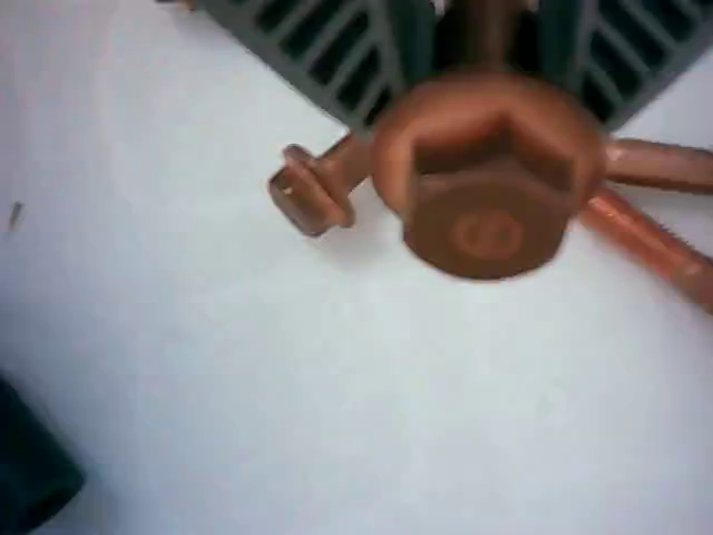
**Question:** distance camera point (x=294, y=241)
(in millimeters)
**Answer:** 243 mm.

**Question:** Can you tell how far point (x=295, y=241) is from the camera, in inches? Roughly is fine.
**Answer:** 10 in.

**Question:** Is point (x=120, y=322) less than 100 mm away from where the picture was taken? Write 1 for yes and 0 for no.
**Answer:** 0

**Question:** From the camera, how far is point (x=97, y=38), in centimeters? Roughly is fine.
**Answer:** 23 cm.

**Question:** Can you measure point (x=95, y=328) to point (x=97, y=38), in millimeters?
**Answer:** 145 mm.

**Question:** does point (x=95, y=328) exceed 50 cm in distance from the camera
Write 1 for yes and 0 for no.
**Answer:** 0

